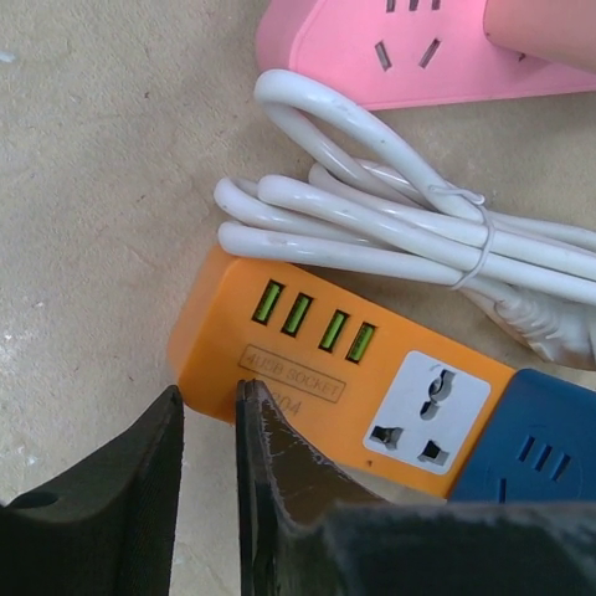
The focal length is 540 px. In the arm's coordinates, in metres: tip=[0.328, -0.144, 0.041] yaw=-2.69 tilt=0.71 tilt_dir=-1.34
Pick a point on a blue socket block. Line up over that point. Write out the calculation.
Blue socket block: at (573, 446)
Spot straight below the gripper: (217, 387)
Offset right in the image ≈ 0.092 m
Offset up in the image ≈ -0.012 m
Image right, in the arm's axes = (cos(yaw), sin(yaw)) = (cos(-2.69), sin(-2.69)) = (-0.900, -0.436)
Image up, in the arm's axes = (-sin(yaw), cos(yaw)) = (0.436, -0.900)
Move = offset right * image right + offset up * image up = 0.092 * (-0.900, -0.436) + (-0.012) * (0.436, -0.900) = (-0.088, -0.029) m
Goal = tip + move = (0.328, -0.144) + (-0.088, -0.029) = (0.240, -0.173) m
Distance to move = sqrt((-0.088)^2 + (-0.029)^2) = 0.093 m
Lined up already (within 0.02 m)? 0.093 >= 0.02, so no
